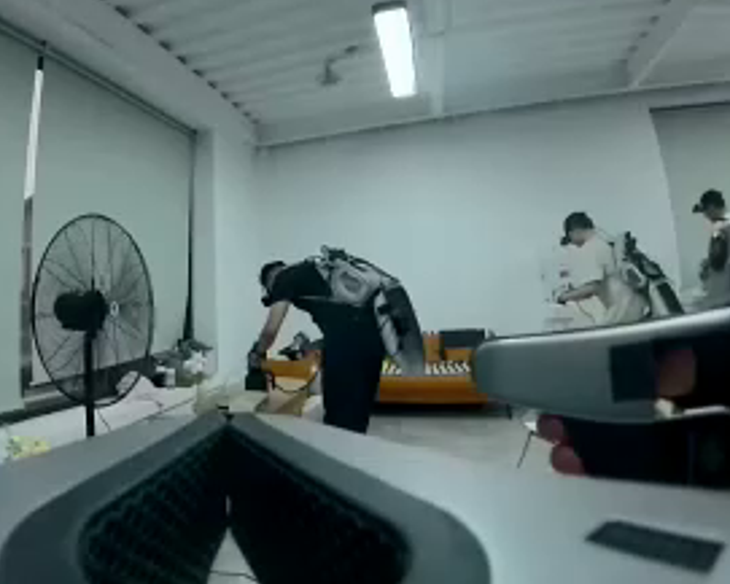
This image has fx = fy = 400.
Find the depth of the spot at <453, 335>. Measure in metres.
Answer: 3.73 m
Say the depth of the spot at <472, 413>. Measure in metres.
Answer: 3.23 m
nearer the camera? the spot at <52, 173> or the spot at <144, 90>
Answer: the spot at <52, 173>
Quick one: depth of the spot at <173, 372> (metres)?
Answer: 2.73 m
